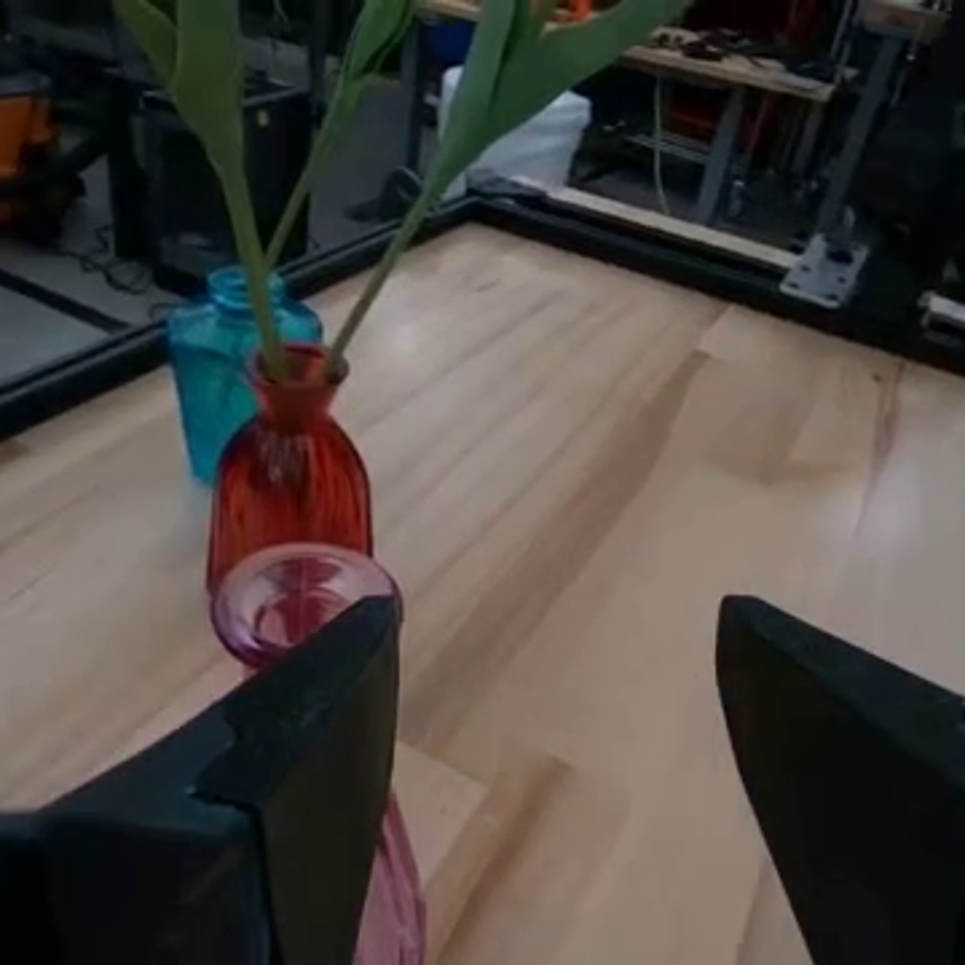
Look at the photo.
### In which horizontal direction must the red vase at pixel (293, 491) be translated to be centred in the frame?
right

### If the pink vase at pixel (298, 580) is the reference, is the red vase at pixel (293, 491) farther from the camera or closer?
farther

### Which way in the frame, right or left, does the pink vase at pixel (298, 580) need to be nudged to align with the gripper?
right

